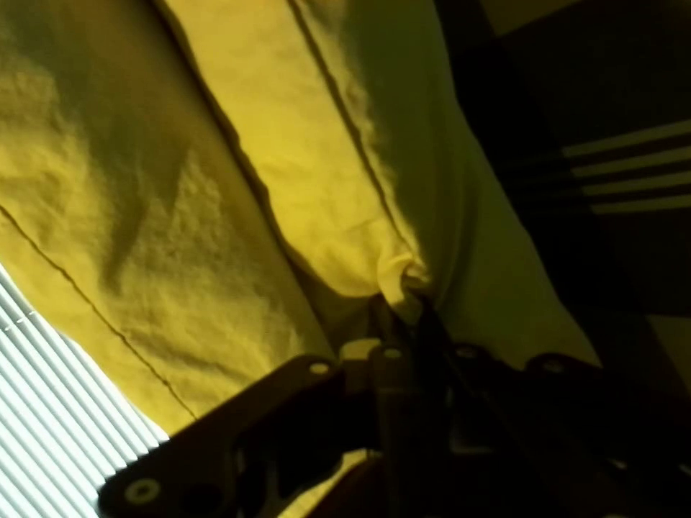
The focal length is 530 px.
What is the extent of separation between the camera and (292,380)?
11.5 cm

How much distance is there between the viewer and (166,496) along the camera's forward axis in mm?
82

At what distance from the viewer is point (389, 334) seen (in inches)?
5.76

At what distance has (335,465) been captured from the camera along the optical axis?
0.401ft

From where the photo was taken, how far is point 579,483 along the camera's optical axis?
0.079m

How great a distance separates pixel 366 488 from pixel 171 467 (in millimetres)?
33

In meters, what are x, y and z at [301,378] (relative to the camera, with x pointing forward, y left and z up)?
(0.116, 0.010, -0.026)

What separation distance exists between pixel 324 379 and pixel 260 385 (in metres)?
0.014

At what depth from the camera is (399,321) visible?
0.488 ft

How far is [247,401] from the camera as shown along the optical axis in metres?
0.107

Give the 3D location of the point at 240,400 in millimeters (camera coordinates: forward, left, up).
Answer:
(108, 22, -29)

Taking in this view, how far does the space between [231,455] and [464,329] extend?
0.084 metres

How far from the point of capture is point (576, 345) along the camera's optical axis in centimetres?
16.6

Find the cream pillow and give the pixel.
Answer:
[333, 195]
